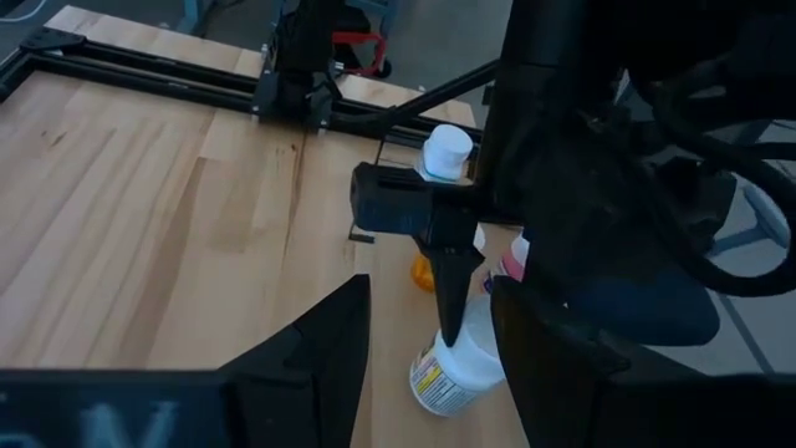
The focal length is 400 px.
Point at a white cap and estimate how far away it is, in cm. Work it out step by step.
Position in the image: (449, 143)
Edge pixels: (424, 144), (464, 162)
Size in pixels = √((464 - 424)² + (162 - 144)²) = 44 px
Physical size ≈ 4.2 cm
Depth = focal length × physical size / size in pixels = 400 × 4.2 / 44 = 38.2 cm
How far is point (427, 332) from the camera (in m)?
0.34
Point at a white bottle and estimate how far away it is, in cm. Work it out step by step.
Position in the image: (454, 372)
Edge pixels: (437, 332), (490, 388)
Size in pixels = √((490 - 437)² + (388 - 332)²) = 77 px
Physical size ≈ 4.5 cm
Depth = focal length × physical size / size in pixels = 400 × 4.5 / 77 = 23.4 cm
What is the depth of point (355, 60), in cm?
228.9
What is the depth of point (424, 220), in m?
0.19
